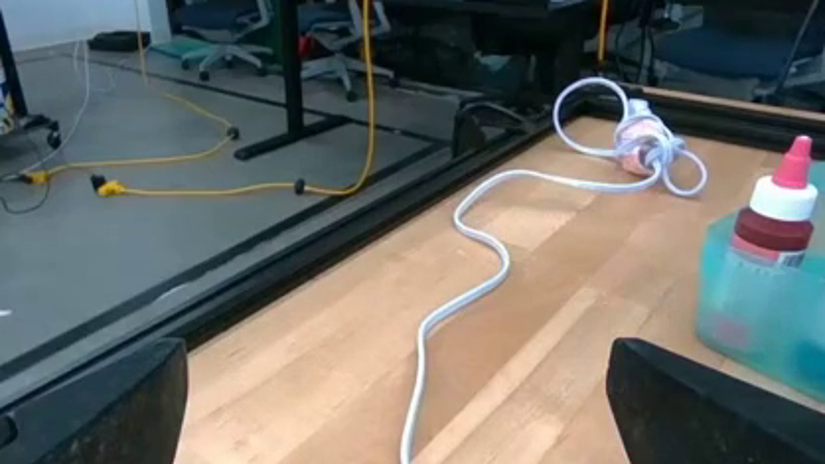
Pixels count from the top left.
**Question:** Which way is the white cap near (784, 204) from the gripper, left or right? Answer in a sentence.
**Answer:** In this image, the white cap near (784, 204) sits on the gripper's right.

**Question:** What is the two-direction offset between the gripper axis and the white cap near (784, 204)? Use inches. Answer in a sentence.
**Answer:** The alignment correction needed for the white cap near (784, 204) in the gripper's own frame is 8.2 in right and 1.0 in down.

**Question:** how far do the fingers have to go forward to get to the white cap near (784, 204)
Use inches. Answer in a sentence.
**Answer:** The remaining forward travel before the fingers are even with the white cap near (784, 204) is 8.4 in.

